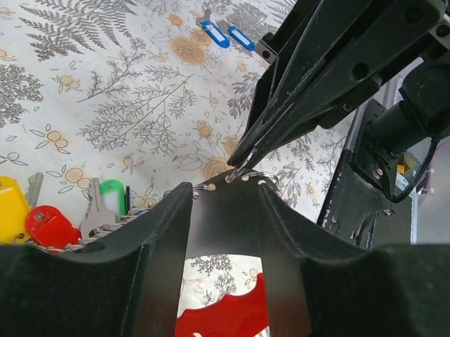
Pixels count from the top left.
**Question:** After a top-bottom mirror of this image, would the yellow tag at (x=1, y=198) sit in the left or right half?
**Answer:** left

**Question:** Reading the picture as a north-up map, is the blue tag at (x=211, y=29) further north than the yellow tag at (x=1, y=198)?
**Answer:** yes

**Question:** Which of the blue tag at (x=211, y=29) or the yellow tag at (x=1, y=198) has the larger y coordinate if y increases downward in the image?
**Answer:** the yellow tag

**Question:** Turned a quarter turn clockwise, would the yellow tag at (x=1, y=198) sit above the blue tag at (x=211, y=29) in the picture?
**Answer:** yes

